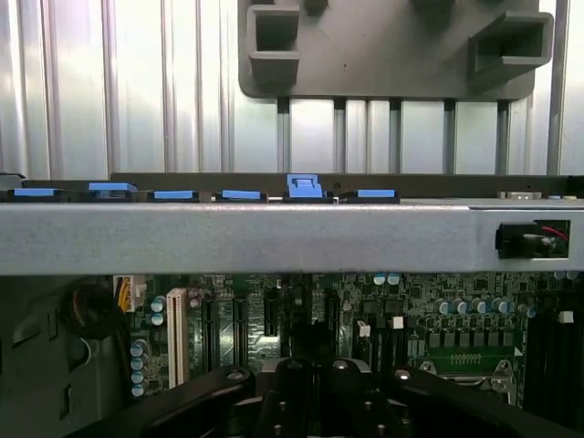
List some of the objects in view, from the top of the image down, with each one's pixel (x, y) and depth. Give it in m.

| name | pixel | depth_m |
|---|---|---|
| gray plastic tray | [459, 49] | 0.248 |
| green motherboard | [471, 329] | 0.248 |

